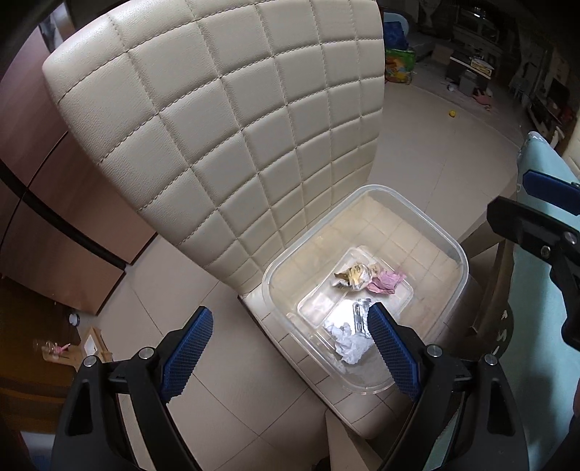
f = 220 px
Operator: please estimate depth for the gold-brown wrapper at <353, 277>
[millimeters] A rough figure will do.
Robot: 401 mm
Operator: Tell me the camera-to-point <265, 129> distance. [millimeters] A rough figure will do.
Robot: 218 mm
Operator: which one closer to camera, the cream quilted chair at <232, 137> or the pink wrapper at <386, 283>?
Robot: The cream quilted chair
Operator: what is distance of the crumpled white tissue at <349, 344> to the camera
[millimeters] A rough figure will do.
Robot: 379 mm
